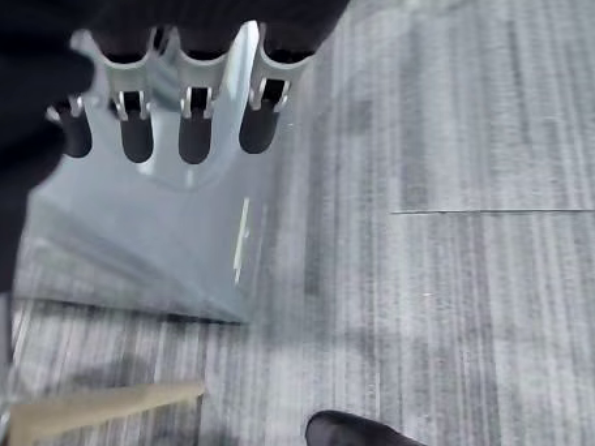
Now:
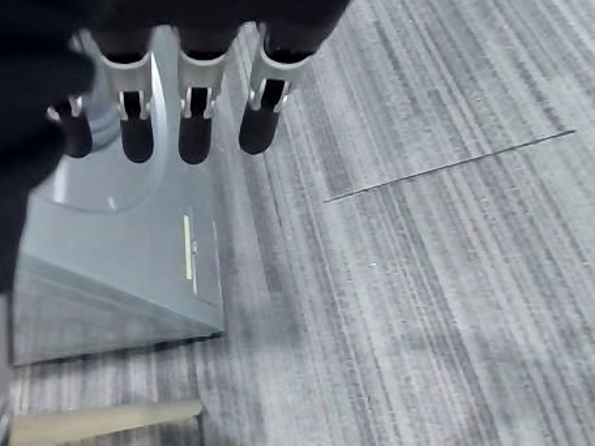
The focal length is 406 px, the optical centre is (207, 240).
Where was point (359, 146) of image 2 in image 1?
on the gripper
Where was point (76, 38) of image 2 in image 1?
on the gripper
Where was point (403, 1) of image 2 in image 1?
on the gripper
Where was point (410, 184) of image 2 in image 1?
on the gripper
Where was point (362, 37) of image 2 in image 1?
on the gripper
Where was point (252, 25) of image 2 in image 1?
on the gripper
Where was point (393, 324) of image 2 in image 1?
on the gripper
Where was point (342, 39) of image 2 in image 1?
on the gripper
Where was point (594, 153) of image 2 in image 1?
out of view
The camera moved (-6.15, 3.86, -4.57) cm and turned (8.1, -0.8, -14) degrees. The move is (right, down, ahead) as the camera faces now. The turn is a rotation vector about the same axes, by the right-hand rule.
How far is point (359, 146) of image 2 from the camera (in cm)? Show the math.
In image 1: it moves with the camera, so can't triangulate
Estimated depth ≈ 6.4 cm
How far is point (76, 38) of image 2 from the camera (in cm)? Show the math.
In image 1: it moves with the camera, so can't triangulate
Estimated depth ≈ 10.2 cm
